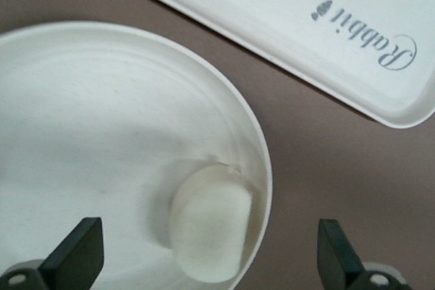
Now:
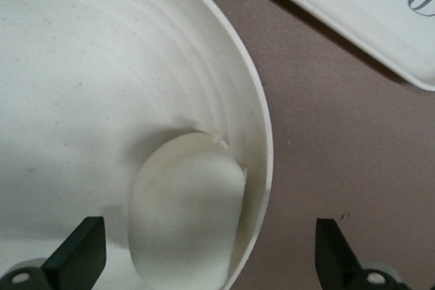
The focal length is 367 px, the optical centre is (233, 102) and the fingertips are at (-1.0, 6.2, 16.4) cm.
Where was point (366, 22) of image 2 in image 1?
[345, 78]
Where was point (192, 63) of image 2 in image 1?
[214, 116]
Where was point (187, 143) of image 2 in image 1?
[210, 171]
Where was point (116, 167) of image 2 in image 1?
[161, 189]
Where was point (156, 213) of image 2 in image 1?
[189, 221]
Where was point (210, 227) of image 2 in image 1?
[227, 232]
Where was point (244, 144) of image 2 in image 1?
[251, 171]
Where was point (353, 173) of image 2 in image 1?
[340, 191]
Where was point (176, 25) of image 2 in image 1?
[202, 90]
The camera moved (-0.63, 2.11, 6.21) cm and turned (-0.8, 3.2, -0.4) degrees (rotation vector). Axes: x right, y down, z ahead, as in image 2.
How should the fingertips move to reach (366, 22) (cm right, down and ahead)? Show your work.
Same point in image 1: (345, 78)
Lens distortion: small
Corrected for the turn = (345, 78) rotated by (0.8, -3.2, 0.4) degrees = (323, 74)
Shift in y = 74 - 22 = 52 px
Pixels from centre = 74 - 102 = -28 px
Depth = (focal length * move down - pixels from centre * move ahead) / shift = (367 * 2.11 - (-28) * 6.21) / 52 = (774.37 - (-173.88)) / 52 = 948.25 / 52 = 18.2 cm
Right of the camera = (x - centre x) * depth / focal length = (366 - 233) * 18.2 / 367 = 6.6 cm
Down from the camera = (y - centre y) * depth / focal length = (22 - 102) * 18.2 / 367 = -4.0 cm
Offset = (right, down, depth) - fingertips = (6.6, -4.0, 18.2) - (-1.0, 6.2, 16.4) = (7.6, -10.2, 1.8) cm
Would the fingertips close on that exact spot? no
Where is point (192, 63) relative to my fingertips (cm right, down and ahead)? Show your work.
Same point in image 1: (214, 116)
Lens distortion: small
Corrected for the turn = (214, 116) rotated by (0.8, -3.2, 0.4) degrees = (193, 111)
Shift in y = 111 - 63 = 48 px
Pixels from centre = 111 - 102 = 9 px
Depth = (focal length * move down - pixels from centre * move ahead) / shift = (367 * 2.11 - 9 * 6.21) / 48 = (774.37 - 55.89) / 48 = 718.48 / 48 = 15.0 cm
Right of the camera = (x - centre x) * depth / focal length = (192 - 233) * 15.0 / 367 = -1.7 cm
Down from the camera = (y - centre y) * depth / focal length = (63 - 102) * 15.0 / 367 = -1.6 cm
Offset = (right, down, depth) - fingertips = (-1.7, -1.6, 15.0) - (-1.0, 6.2, 16.4) = (-0.7, -7.8, -1.4) cm
Would the fingertips close on that exact spot? no
